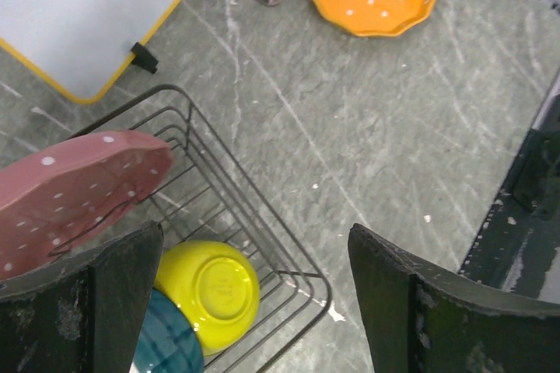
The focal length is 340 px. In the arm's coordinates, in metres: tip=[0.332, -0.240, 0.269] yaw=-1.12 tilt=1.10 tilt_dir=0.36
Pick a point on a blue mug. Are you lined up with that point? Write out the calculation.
Blue mug: at (168, 350)
Spot straight below the gripper: (230, 243)
Gap right in the image: about -0.047 m
Gap up in the image: about -0.084 m
Image right, in the arm's axes = (cos(yaw), sin(yaw)) = (cos(-1.12), sin(-1.12)) = (0.436, -0.900)
Image up, in the arm's axes = (-sin(yaw), cos(yaw)) = (0.900, 0.436)
Move = gap right * image right + gap up * image up = -0.047 * (0.436, -0.900) + (-0.084) * (0.900, 0.436) = (-0.096, 0.006) m
Target = tip + move = (0.332, -0.240) + (-0.096, 0.006) = (0.236, -0.234) m
Distance to move = sqrt((-0.096)^2 + 0.006^2) = 0.096 m
Lined up (within 0.02 m)? 0.096 >= 0.02, so no
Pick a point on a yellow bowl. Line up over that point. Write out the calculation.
Yellow bowl: at (207, 281)
Spot straight below the gripper: (230, 243)
Gap right in the image: about -0.020 m
Gap up in the image: about -0.034 m
Image right, in the arm's axes = (cos(yaw), sin(yaw)) = (cos(-1.12), sin(-1.12)) = (0.436, -0.900)
Image up, in the arm's axes = (-sin(yaw), cos(yaw)) = (0.900, 0.436)
Move = gap right * image right + gap up * image up = -0.020 * (0.436, -0.900) + (-0.034) * (0.900, 0.436) = (-0.039, 0.003) m
Target = tip + move = (0.332, -0.240) + (-0.039, 0.003) = (0.293, -0.237) m
Distance to move = sqrt((-0.039)^2 + 0.003^2) = 0.039 m
Lined up already (within 0.02 m)? 0.039 >= 0.02, so no
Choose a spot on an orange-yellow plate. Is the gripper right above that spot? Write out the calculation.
Orange-yellow plate: at (368, 17)
Spot straight below the gripper: (230, 243)
Gap right in the image: about 0.183 m
Gap up in the image: about 0.315 m
Image right, in the arm's axes = (cos(yaw), sin(yaw)) = (cos(-1.12), sin(-1.12)) = (0.436, -0.900)
Image up, in the arm's axes = (-sin(yaw), cos(yaw)) = (0.900, 0.436)
Move = gap right * image right + gap up * image up = 0.183 * (0.436, -0.900) + 0.315 * (0.900, 0.436) = (0.363, -0.027) m
Target = tip + move = (0.332, -0.240) + (0.363, -0.027) = (0.695, -0.267) m
Distance to move = sqrt(0.363^2 + (-0.027)^2) = 0.364 m
Lined up (within 0.02 m)? 0.364 >= 0.02, so no
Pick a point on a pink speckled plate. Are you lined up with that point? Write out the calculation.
Pink speckled plate: at (29, 211)
Spot straight below the gripper: (230, 243)
Gap right in the image: about -0.129 m
Gap up in the image: about 0.013 m
Image right, in the arm's axes = (cos(yaw), sin(yaw)) = (cos(-1.12), sin(-1.12)) = (0.436, -0.900)
Image up, in the arm's axes = (-sin(yaw), cos(yaw)) = (0.900, 0.436)
Move = gap right * image right + gap up * image up = -0.129 * (0.436, -0.900) + 0.013 * (0.900, 0.436) = (-0.045, 0.122) m
Target = tip + move = (0.332, -0.240) + (-0.045, 0.122) = (0.287, -0.118) m
Distance to move = sqrt((-0.045)^2 + 0.122^2) = 0.130 m
Lined up (within 0.02 m)? 0.130 >= 0.02, so no
